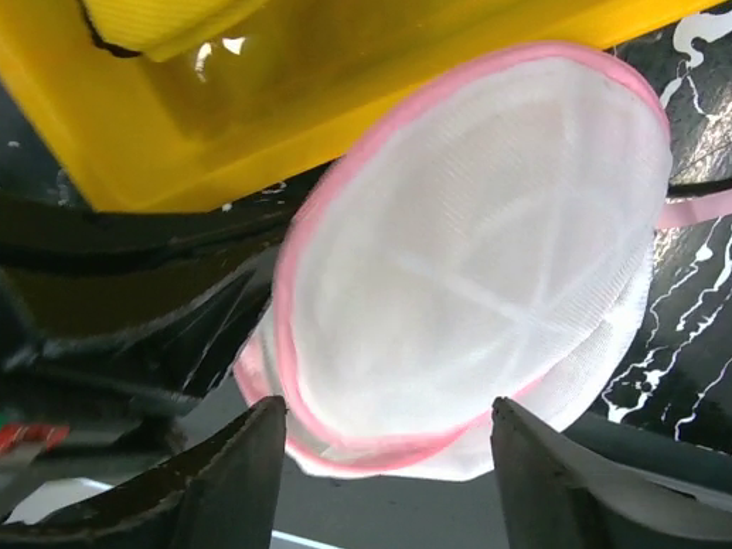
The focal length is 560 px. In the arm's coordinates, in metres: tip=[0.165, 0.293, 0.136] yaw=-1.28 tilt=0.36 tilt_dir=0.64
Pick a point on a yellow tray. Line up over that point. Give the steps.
Yellow tray: pixel (193, 132)
Going straight down, the gripper lands at: (409, 303)
Gap right in the image ≈ -0.099 m
Gap up in the image ≈ 0.050 m
Image right, in the arm's axes = (cos(yaw), sin(yaw)) = (cos(-1.28), sin(-1.28)) = (0.287, -0.958)
Image up, in the arm's axes = (-sin(yaw), cos(yaw)) = (0.958, 0.287)
Move = gap right × image right + gap up × image up = -0.099 × (0.287, -0.958) + 0.050 × (0.958, 0.287) = (0.019, 0.109) m
Target = tip + move = (0.165, 0.293) + (0.019, 0.109) = (0.184, 0.402) m
Distance to move = √(0.019² + 0.109²) = 0.111 m
Lined up already (within 0.02 m)? 0.111 ≥ 0.02, so no
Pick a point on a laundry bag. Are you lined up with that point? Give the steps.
Laundry bag: pixel (463, 266)
Going straight down, the gripper lands at: (409, 303)
Gap right in the image ≈ 0.019 m
Gap up in the image ≈ 0.014 m
Image right, in the arm's axes = (cos(yaw), sin(yaw)) = (cos(-1.28), sin(-1.28)) = (0.287, -0.958)
Image up, in the arm's axes = (-sin(yaw), cos(yaw)) = (0.958, 0.287)
Move = gap right × image right + gap up × image up = 0.019 × (0.287, -0.958) + 0.014 × (0.958, 0.287) = (0.019, -0.014) m
Target = tip + move = (0.165, 0.293) + (0.019, -0.014) = (0.184, 0.279) m
Distance to move = √(0.019² + (-0.014)²) = 0.024 m
Lined up (within 0.02 m)? 0.024 ≥ 0.02, so no
